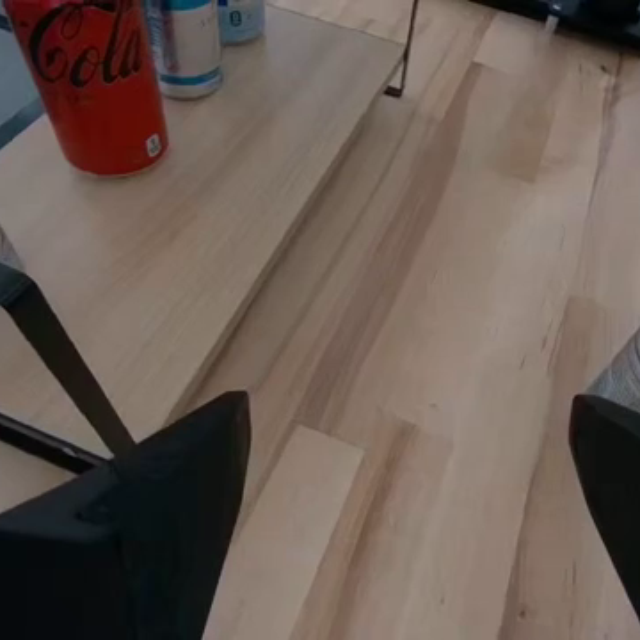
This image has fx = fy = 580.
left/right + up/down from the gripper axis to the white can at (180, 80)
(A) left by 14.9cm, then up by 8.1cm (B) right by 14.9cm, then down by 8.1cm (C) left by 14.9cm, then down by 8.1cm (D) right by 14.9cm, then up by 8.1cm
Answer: (A) left by 14.9cm, then up by 8.1cm
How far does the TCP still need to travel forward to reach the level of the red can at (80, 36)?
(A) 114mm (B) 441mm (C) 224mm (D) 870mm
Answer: (C) 224mm
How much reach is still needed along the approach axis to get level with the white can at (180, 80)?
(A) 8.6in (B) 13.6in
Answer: (B) 13.6in
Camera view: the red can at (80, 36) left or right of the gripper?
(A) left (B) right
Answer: (A) left
